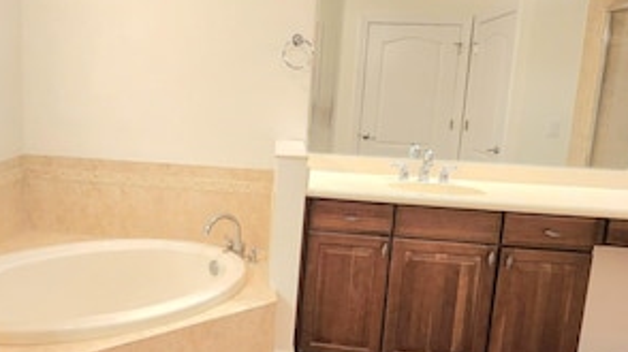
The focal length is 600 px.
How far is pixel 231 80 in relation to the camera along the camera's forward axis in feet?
10.1

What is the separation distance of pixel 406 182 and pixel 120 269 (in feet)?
4.82

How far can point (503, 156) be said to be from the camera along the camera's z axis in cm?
320

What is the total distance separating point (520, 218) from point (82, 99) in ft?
7.15

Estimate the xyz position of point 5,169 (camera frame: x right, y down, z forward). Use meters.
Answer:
(-1.62, -0.04, 2.88)

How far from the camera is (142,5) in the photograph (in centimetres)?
298

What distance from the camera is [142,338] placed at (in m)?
2.04

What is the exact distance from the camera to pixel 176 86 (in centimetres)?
306

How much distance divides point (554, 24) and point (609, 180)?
0.80 metres

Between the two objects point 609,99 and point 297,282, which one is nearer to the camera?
point 297,282

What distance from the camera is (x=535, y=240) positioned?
2722 mm

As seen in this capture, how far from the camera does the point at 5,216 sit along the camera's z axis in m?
2.88

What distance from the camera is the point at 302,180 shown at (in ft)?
8.39

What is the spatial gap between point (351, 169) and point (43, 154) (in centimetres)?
167

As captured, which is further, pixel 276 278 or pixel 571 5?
pixel 571 5

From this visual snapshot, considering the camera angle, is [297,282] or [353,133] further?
[353,133]

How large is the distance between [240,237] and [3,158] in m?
1.31

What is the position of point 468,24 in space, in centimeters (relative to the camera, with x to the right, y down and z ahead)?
(70, -72, 308)

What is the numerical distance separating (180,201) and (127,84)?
2.27 ft

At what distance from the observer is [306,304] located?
272 cm

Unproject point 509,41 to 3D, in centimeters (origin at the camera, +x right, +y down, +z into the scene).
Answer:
(88, -64, 310)
